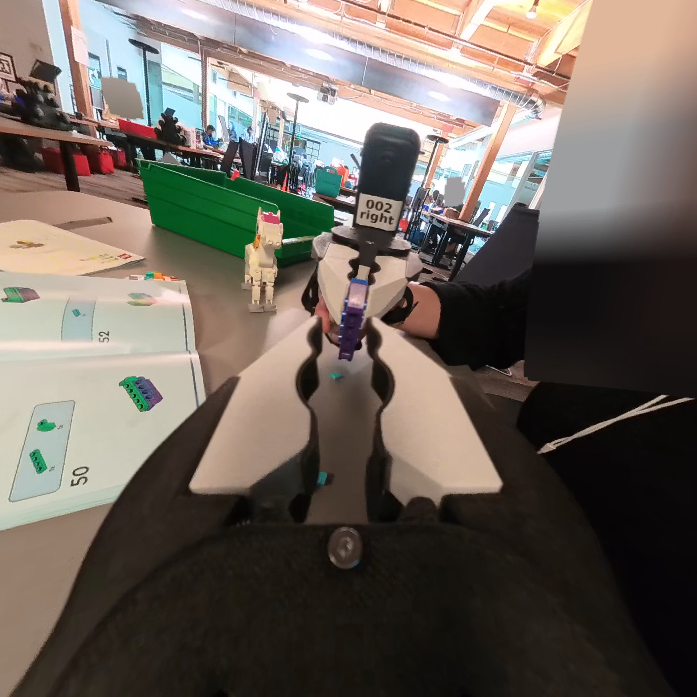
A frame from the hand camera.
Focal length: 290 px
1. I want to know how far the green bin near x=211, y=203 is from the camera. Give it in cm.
It's roughly 47.1 cm from the lens.
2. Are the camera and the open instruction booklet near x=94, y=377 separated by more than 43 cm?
No
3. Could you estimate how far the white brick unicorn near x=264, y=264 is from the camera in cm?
About 33.9 cm from the camera.
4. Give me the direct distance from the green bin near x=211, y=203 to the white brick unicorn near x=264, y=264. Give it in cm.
22.5 cm
